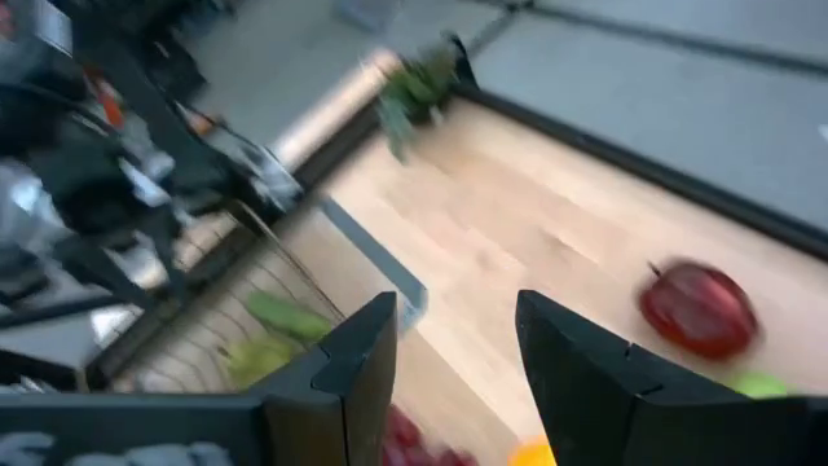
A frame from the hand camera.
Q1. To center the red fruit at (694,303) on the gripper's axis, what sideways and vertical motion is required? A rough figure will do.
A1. It's 0.21 m to the right and 0.11 m down in the gripper's frame.

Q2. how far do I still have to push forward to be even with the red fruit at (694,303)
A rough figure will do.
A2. That'd be 0.19 m.

